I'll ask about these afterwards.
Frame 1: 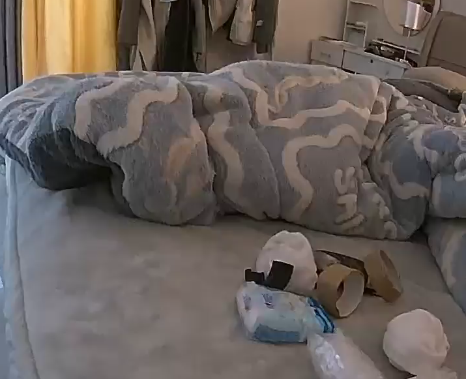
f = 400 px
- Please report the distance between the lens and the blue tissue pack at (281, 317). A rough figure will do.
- 11in
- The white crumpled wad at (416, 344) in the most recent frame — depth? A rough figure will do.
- 11in
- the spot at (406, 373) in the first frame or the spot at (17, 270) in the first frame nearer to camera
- the spot at (406, 373) in the first frame
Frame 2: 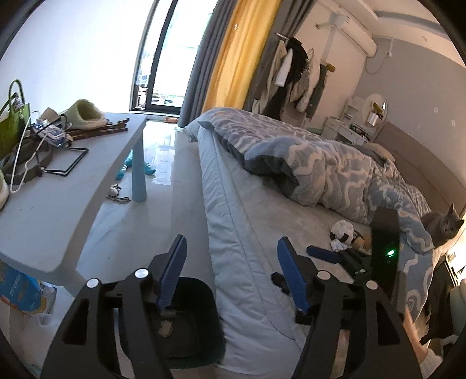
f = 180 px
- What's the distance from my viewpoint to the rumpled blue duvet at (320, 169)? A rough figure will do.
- 16in
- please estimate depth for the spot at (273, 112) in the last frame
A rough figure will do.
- 71in
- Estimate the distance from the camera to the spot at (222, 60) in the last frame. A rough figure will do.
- 58in
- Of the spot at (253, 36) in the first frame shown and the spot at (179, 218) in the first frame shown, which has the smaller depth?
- the spot at (179, 218) in the first frame shown
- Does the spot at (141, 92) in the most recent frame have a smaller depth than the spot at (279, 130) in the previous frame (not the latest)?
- no
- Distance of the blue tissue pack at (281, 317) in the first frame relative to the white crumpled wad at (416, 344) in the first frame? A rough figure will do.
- 4in
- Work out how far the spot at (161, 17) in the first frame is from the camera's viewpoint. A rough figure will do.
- 69in
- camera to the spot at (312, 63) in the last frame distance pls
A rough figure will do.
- 59in
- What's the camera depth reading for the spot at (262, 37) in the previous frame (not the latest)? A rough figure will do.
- 83in
